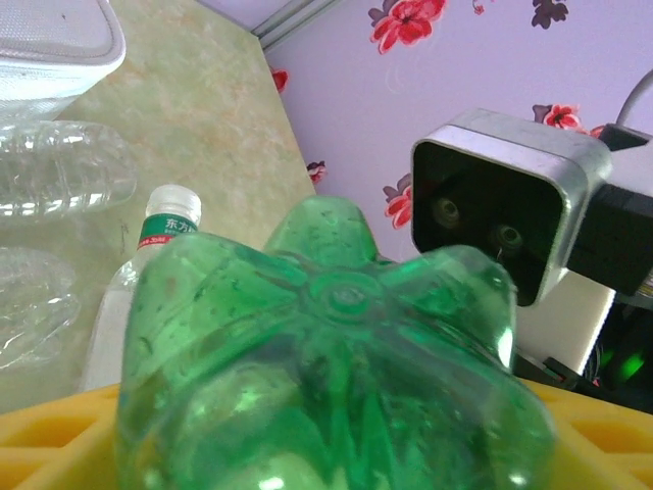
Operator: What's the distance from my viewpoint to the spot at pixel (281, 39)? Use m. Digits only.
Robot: 0.683
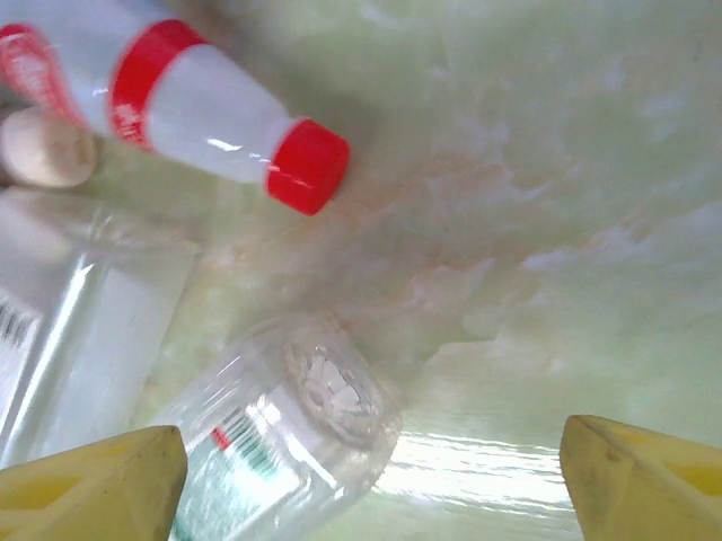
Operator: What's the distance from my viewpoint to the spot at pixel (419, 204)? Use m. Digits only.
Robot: 0.161
